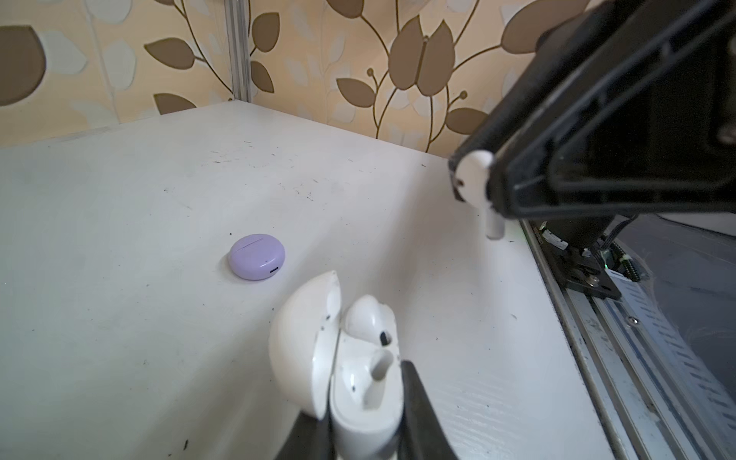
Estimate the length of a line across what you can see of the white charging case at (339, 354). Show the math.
Actual size ≈ 4.4 cm
Opposite edges: (288, 299), (400, 419)
Size in the image = √((400 − 288)² + (419 − 299)²) = 164 px
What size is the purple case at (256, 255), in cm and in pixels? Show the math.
Actual size ≈ 4.6 cm
Opposite edges: (251, 234), (262, 279)
Size in the image = √((262 − 251)² + (279 − 234)²) = 46 px
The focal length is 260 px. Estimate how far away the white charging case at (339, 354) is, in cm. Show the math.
Depth = focal length × actual size ÷ size in the image = 260 × 4.4 ÷ 164 = 7.0 cm
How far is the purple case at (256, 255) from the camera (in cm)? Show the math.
Depth = focal length × actual size ÷ size in the image = 260 × 4.6 ÷ 46 = 26.0 cm
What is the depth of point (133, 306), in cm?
19.9
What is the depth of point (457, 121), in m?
0.63
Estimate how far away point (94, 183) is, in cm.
31.0
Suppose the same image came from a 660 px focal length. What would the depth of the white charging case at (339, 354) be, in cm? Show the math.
Depth = focal length × actual size ÷ size in the image = 660 × 4.4 ÷ 164 = 17.7 cm
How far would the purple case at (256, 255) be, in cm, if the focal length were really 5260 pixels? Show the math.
Depth = focal length × actual size ÷ size in the image = 5260 × 4.6 ÷ 46 = 526.0 cm
